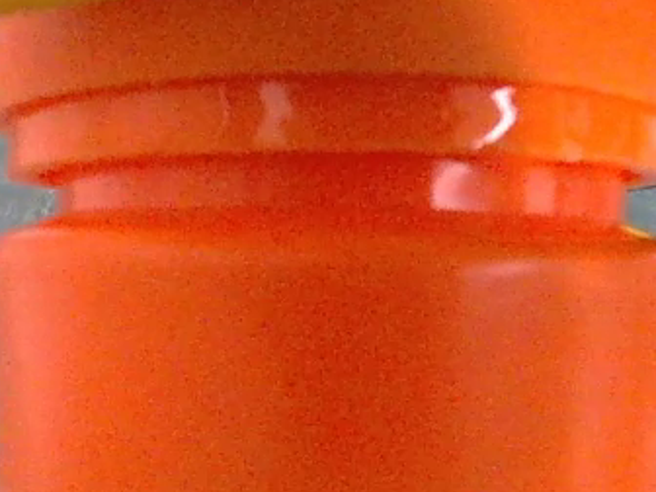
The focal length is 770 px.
Camera-to-spot at pixel x=114, y=122 range (m)? A rough figure will do. Digits only. 0.05
What's the camera's distance to the spot at pixel x=518, y=414 (m)? A rough figure will do. Digits only. 0.05
What's the straight distance from the spot at pixel x=114, y=122 over to the spot at pixel x=604, y=155 (m)? A rough figure will do. Digits only. 0.03
The spot at pixel x=45, y=453 and the spot at pixel x=379, y=434: distance (m)? A rough figure will do. Digits only. 0.02
Please estimate how far the spot at pixel x=47, y=313 lies from the spot at pixel x=602, y=104. [m] A rough figure will do. Digits only. 0.04
Tell me the distance between the camera and the spot at pixel x=602, y=104. [m] A rough figure will do. Digits only. 0.05
Estimate how far from the lens the spot at pixel x=604, y=155 is. [m] A rough figure will do. Digits only. 0.05
i need the depth for the spot at pixel x=379, y=434
[m] A rough figure will do. Digits only. 0.05
